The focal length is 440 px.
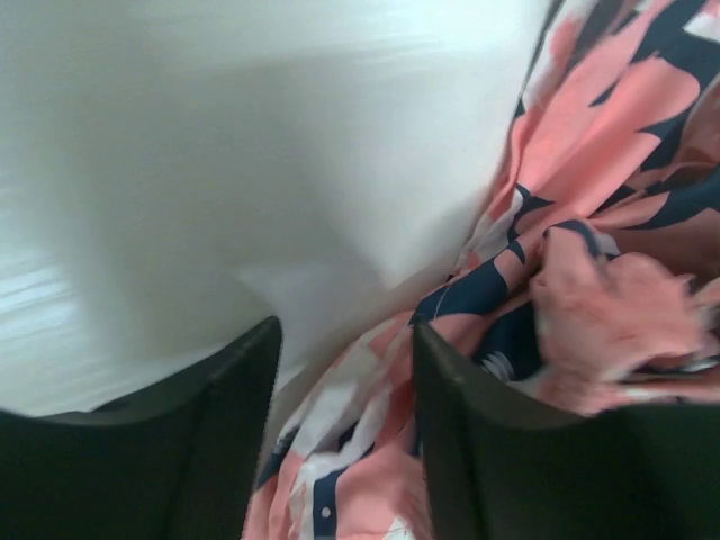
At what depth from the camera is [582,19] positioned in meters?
0.14

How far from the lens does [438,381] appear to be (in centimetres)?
9.4

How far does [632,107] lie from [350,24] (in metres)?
0.11

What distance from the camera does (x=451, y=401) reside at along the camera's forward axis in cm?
8.1

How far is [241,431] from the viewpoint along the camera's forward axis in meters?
0.10

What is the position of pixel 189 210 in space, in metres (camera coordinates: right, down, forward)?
(-0.044, -0.017, 0.114)

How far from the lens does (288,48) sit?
107 millimetres

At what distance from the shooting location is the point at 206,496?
0.08 metres

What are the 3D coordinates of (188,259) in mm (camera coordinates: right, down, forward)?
(-47, -4, 121)

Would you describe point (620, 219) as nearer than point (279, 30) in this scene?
No

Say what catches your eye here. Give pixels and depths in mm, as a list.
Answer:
- shorts (585, 224): 148 mm

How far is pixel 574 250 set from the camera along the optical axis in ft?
0.46

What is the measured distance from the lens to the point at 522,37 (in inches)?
5.52

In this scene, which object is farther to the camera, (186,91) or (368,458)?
(368,458)

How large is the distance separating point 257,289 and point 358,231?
0.04 metres

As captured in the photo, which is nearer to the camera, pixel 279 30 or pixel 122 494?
pixel 122 494

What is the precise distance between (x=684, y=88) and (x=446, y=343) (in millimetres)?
128

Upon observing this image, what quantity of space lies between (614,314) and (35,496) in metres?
0.14
